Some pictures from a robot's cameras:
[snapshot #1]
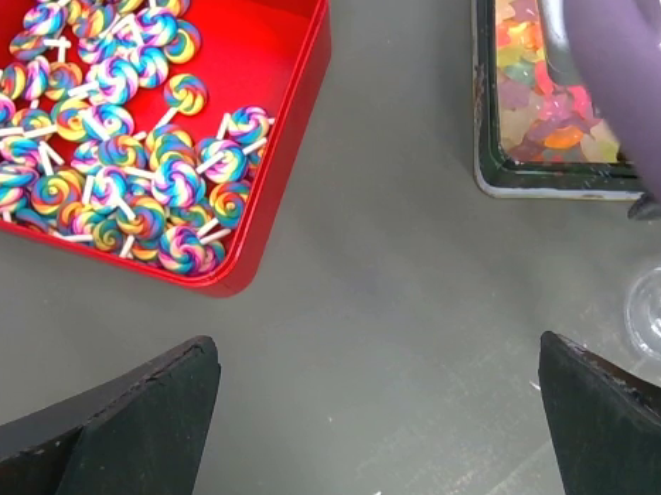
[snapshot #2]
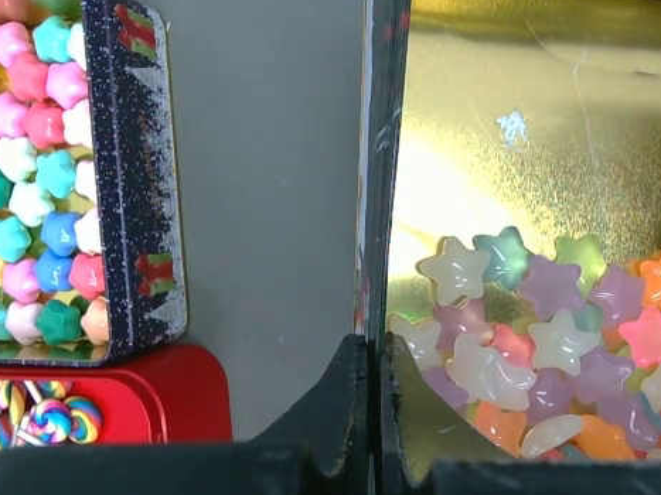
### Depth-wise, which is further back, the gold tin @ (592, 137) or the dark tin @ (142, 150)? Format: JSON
{"estimate": "dark tin"}

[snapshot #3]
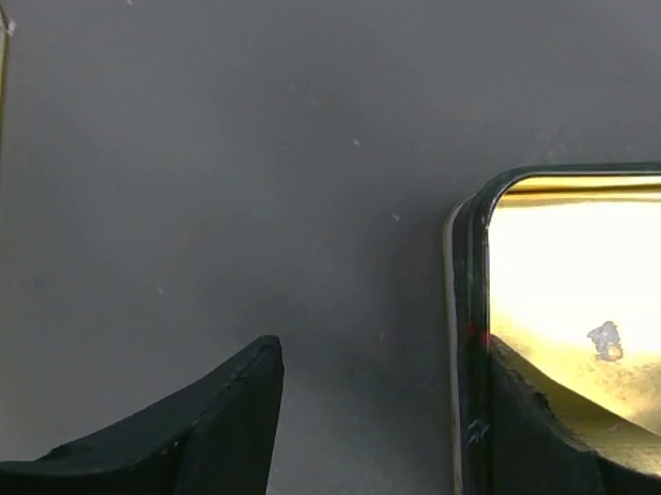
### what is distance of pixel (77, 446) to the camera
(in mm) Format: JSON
{"estimate_mm": 79}

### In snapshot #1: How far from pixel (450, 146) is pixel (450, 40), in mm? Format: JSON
{"estimate_mm": 71}

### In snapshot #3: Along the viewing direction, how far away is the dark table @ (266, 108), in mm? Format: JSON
{"estimate_mm": 186}

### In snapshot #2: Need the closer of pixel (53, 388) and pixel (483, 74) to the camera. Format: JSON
{"estimate": "pixel (483, 74)"}

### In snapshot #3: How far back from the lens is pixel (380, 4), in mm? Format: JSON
{"estimate_mm": 184}

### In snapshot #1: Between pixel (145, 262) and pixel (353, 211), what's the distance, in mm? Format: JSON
{"estimate_mm": 123}

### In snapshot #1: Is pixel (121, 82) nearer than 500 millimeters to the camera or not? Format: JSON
{"estimate": true}

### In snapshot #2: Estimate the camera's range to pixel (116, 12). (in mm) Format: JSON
{"estimate_mm": 252}

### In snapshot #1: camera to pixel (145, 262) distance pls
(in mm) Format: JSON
{"estimate_mm": 319}

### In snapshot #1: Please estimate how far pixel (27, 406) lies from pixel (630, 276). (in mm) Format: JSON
{"estimate_mm": 360}

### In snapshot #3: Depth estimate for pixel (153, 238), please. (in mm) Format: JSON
{"estimate_mm": 189}

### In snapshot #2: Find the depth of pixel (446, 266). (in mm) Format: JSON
{"estimate_mm": 195}

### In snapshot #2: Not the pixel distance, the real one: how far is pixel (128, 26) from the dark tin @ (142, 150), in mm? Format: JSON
{"estimate_mm": 55}

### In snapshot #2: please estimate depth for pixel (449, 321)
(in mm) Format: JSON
{"estimate_mm": 192}

